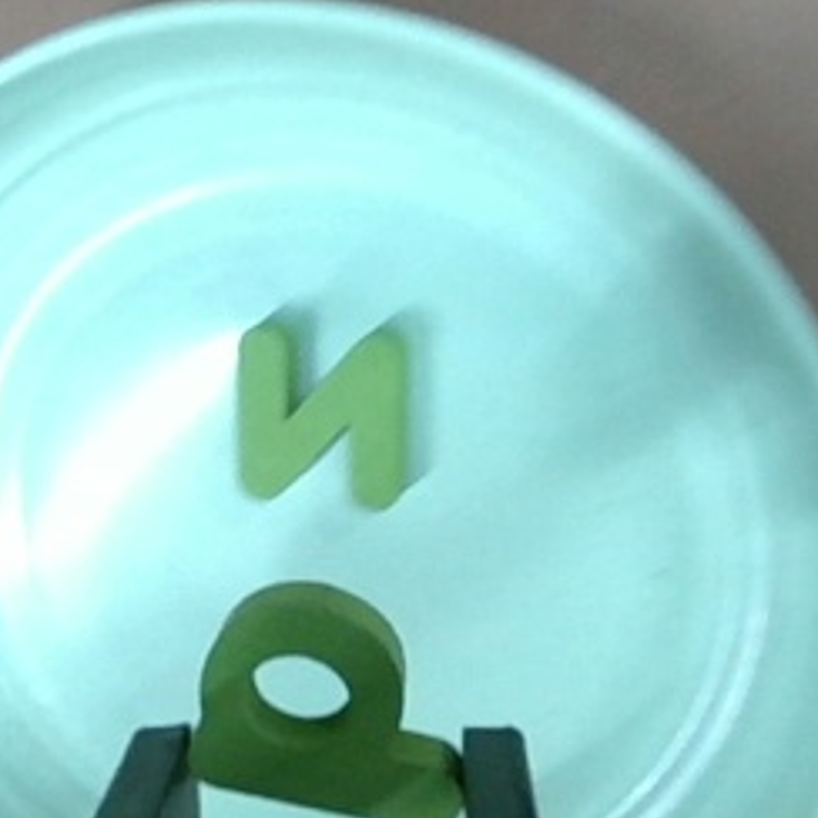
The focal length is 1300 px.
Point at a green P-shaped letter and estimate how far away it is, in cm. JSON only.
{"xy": [343, 762], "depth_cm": 14.3}
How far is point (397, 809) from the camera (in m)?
0.146
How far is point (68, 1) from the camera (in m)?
0.229
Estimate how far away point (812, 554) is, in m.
0.206
